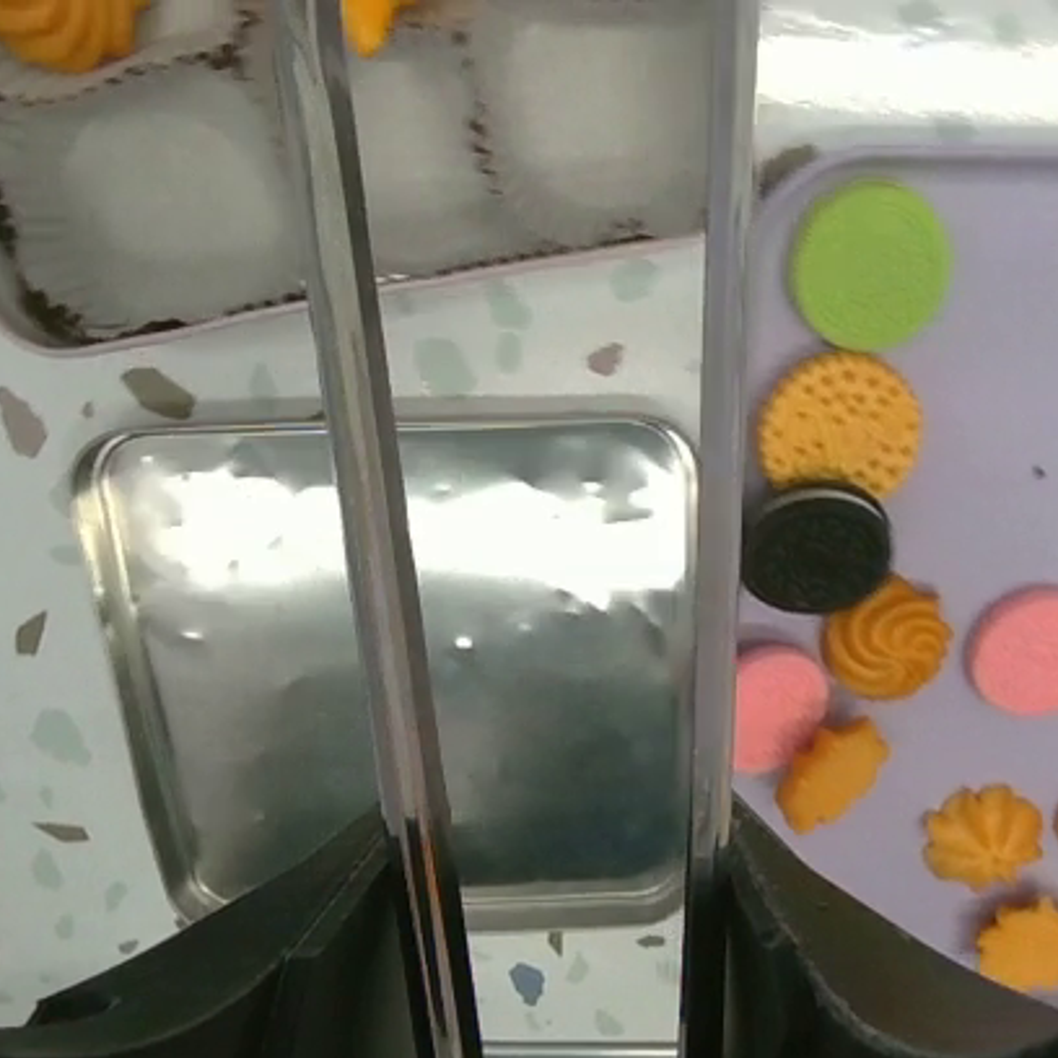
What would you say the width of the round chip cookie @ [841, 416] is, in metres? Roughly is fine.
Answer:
0.05 metres
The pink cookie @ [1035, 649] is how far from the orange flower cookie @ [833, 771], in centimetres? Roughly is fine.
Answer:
8 centimetres
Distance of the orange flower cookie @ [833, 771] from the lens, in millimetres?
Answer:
328 millimetres
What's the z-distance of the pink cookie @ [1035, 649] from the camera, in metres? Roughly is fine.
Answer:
0.33 metres
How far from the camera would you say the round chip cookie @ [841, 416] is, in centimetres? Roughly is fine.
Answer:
29 centimetres
